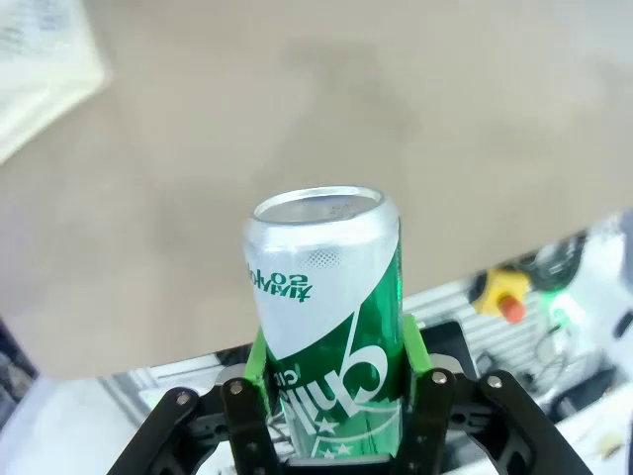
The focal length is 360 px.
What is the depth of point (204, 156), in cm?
34.7
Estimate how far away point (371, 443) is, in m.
0.12
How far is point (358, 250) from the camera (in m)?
0.10
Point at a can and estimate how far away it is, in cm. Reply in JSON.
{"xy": [321, 246], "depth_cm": 9.6}
